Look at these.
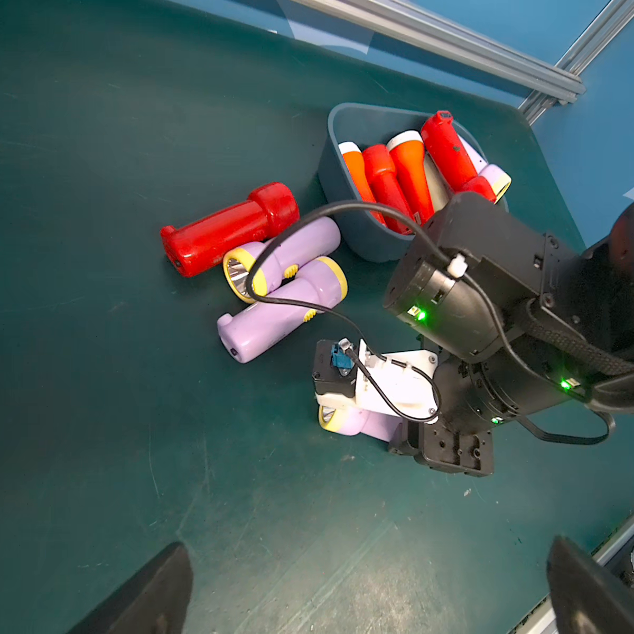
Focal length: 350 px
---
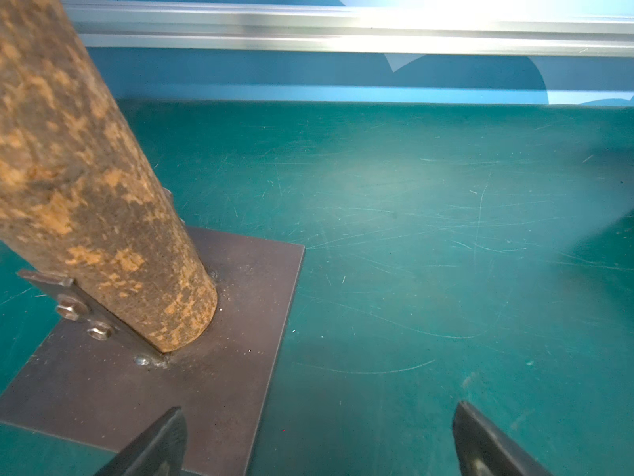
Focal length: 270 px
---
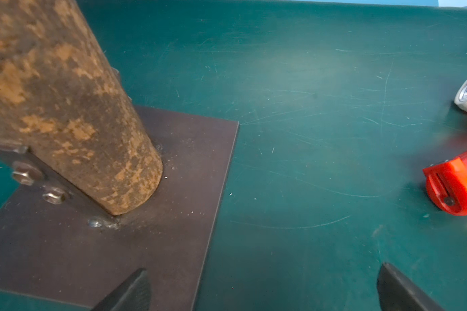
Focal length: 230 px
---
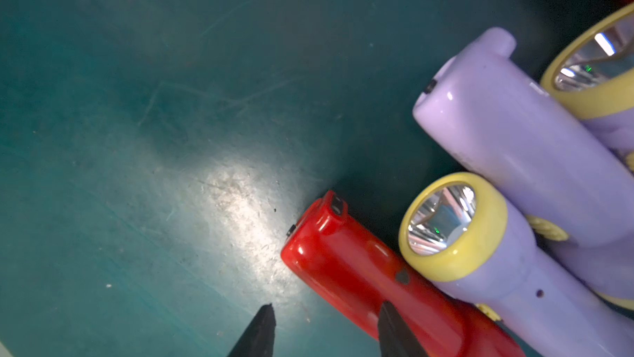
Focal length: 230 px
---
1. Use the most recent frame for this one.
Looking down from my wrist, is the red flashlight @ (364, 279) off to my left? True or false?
false
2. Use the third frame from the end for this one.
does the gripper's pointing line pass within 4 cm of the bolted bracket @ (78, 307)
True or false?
false
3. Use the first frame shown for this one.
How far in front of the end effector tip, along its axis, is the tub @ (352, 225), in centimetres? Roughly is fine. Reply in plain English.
33 cm from the fingertips.
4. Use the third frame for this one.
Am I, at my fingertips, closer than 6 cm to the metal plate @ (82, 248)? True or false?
false
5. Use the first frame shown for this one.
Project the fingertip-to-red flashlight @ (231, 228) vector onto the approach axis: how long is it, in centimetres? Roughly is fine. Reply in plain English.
25 cm along the approach axis.
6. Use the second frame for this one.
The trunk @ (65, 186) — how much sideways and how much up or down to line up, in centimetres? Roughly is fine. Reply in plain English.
7 cm to the left and 7 cm up should do it.
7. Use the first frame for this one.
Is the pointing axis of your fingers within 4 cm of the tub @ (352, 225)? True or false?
true
